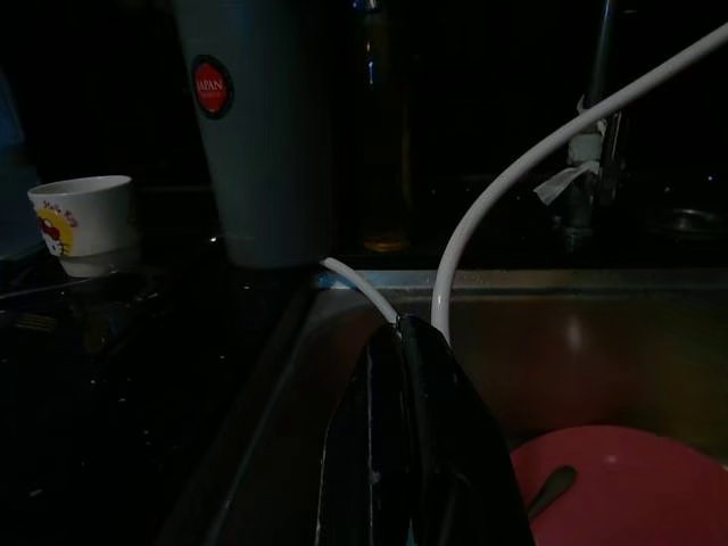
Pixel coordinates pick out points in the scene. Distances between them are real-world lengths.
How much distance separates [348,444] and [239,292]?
338 mm

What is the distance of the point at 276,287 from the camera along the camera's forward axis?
401mm

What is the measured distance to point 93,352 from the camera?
313 mm

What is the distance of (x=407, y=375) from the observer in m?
0.084

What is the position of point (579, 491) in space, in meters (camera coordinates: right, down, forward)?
(0.197, 0.204, 0.414)

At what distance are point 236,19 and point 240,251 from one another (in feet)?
0.639

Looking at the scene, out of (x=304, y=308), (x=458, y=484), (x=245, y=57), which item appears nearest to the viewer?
(x=458, y=484)

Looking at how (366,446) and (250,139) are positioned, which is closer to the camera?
(366,446)

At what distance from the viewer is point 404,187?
449 mm

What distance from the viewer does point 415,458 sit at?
0.218 ft

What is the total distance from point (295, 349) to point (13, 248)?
13.05 inches

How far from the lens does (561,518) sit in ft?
1.306

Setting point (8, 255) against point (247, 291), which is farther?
point (8, 255)

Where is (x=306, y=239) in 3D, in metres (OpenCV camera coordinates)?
(-0.052, -0.026, 0.430)

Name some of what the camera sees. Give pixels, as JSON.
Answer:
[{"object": "white hose", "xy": [504, 176]}]

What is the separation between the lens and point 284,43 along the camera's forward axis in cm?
36.0

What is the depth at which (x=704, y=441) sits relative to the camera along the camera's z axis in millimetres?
445

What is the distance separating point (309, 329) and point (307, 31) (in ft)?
0.800
